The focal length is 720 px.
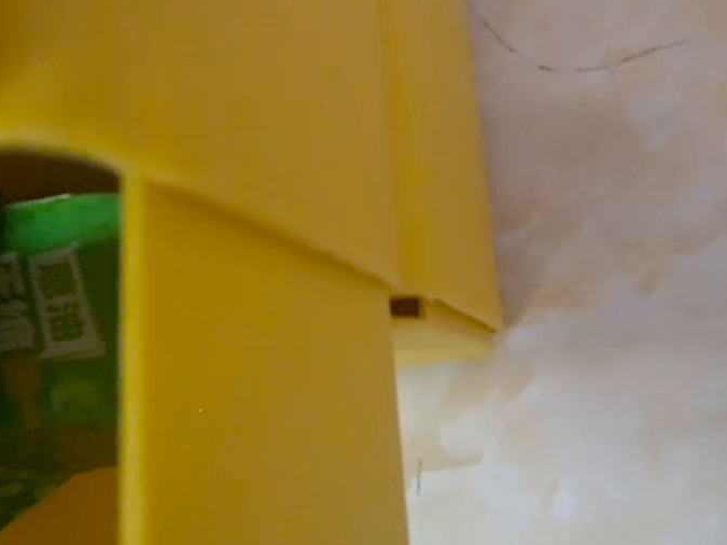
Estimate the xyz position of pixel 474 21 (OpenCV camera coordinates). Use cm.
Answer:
(3.1, -6.6, 19.8)

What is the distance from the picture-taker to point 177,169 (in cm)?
6.2

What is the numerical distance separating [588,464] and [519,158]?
0.07 m

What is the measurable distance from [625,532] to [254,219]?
0.13m

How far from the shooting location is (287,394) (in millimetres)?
79

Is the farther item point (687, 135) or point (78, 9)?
point (687, 135)

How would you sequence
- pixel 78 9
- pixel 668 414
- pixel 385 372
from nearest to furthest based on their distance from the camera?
pixel 78 9 < pixel 385 372 < pixel 668 414

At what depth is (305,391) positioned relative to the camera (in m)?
0.08

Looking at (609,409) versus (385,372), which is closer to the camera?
(385,372)

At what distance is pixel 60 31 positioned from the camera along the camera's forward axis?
51 mm

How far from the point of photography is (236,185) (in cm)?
7.0

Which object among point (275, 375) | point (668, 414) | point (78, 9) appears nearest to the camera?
point (78, 9)

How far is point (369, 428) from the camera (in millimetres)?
101

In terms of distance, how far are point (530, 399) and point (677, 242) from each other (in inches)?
1.95

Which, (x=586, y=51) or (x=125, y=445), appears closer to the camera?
(x=125, y=445)

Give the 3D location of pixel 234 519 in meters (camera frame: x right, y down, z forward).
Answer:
(-0.012, 0.020, 0.066)

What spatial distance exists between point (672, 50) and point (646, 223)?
0.04m

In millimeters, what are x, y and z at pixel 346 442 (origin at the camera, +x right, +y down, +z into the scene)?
(-2, 20, 92)

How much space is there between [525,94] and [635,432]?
84mm

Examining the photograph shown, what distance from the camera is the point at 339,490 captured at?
0.292 feet

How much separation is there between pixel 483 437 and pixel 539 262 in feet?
0.14

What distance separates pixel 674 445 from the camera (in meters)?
0.16

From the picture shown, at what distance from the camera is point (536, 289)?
0.18 m
